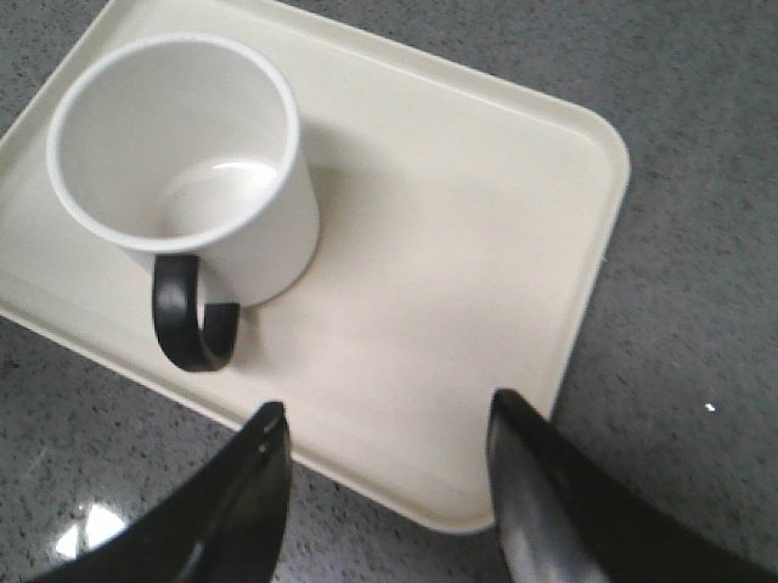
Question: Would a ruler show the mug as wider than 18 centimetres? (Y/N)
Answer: N

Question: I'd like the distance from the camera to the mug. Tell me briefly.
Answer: The depth of the mug is 28.8 centimetres.

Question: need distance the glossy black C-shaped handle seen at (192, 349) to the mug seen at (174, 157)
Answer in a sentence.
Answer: The direct distance between the glossy black C-shaped handle seen at (192, 349) and the mug seen at (174, 157) works out to 10.9 centimetres.

